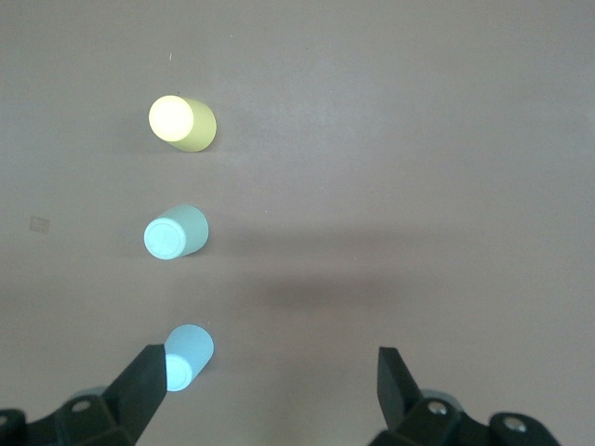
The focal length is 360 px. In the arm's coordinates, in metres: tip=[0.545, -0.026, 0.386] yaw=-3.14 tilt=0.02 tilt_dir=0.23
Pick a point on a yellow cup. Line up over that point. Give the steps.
Yellow cup: at (182, 121)
Where the gripper would land: (296, 232)
Offset right in the image ≈ -0.137 m
Offset up in the image ≈ 0.154 m
Image right, in the arm's axes = (cos(yaw), sin(yaw)) = (cos(-3.14), sin(-3.14)) = (-1.000, -0.002)
Image up, in the arm's axes = (-sin(yaw), cos(yaw)) = (0.002, -1.000)
Move = offset right × image right + offset up × image up = -0.137 × (-1.000, -0.002) + 0.154 × (0.002, -1.000) = (0.137, -0.154) m
Goal = tip + move = (0.545, -0.026) + (0.137, -0.154) = (0.682, -0.180) m
Length of the move = √(0.137² + (-0.154)²) = 0.206 m
Already lined up (within 0.02 m)? 0.206 ≥ 0.02, so no
